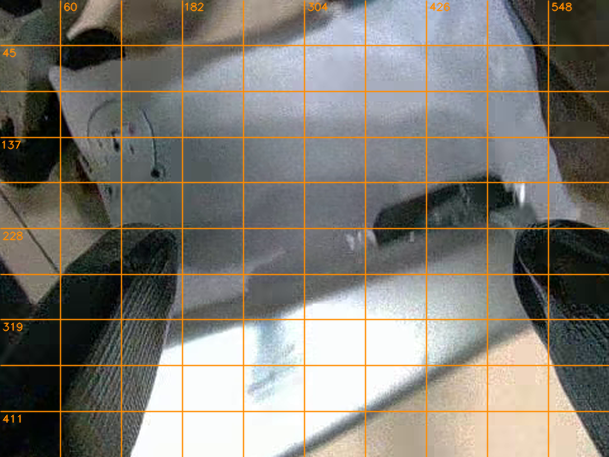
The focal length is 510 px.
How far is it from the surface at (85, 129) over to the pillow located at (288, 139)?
186 millimeters
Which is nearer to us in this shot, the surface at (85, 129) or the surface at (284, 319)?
the surface at (284, 319)
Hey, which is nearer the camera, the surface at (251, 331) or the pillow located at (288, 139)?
the surface at (251, 331)
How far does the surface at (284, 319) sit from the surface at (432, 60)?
294 millimeters
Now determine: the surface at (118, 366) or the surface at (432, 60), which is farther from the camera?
the surface at (432, 60)
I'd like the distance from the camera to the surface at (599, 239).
81 millimeters
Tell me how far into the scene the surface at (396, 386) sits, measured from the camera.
169 millimeters
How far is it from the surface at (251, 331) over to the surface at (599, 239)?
104 millimeters
